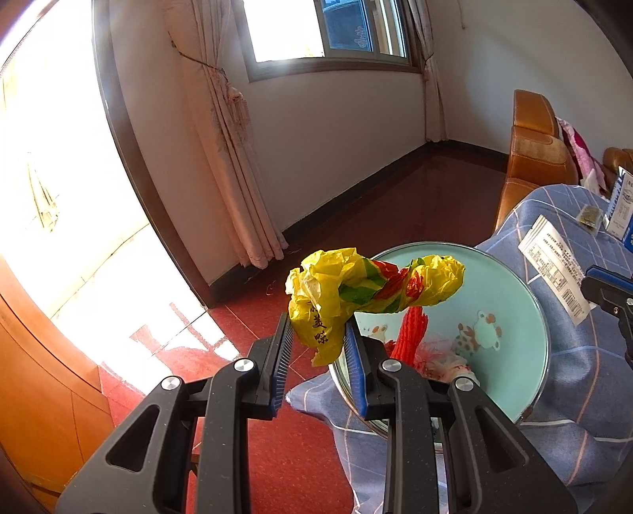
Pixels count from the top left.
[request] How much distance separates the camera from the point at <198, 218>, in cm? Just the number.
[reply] 85.7
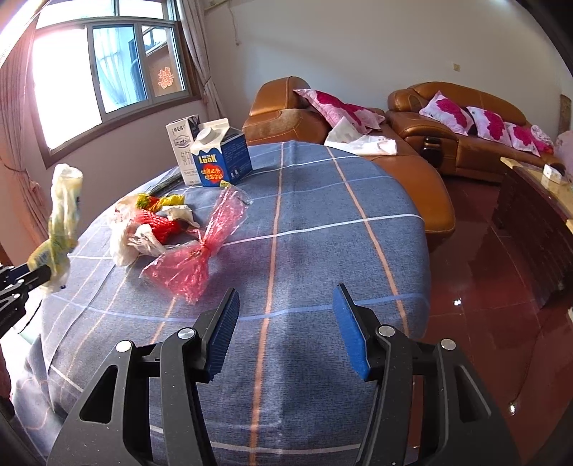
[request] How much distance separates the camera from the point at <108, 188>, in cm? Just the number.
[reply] 115.1
